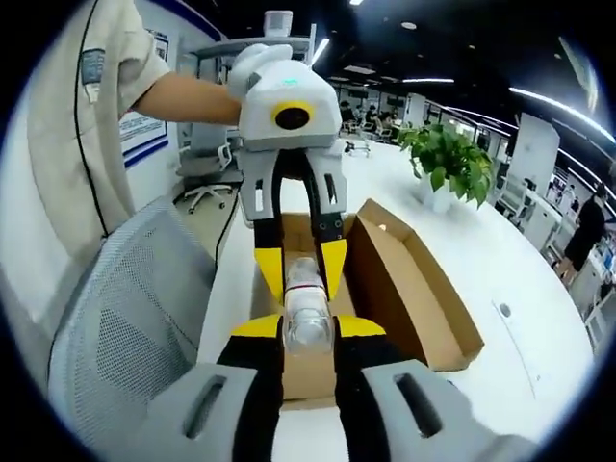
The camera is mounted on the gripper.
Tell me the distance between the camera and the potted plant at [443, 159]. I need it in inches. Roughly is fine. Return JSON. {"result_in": 19}
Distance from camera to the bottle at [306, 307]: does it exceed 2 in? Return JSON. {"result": true}
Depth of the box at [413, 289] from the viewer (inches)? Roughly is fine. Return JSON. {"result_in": 11}
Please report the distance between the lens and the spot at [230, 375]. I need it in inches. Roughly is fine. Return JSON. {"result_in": 2}
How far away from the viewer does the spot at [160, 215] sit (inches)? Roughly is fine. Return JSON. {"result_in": 10}
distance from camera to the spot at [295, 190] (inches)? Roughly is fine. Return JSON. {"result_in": 26}
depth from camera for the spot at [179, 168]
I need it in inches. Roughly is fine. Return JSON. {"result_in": 71}
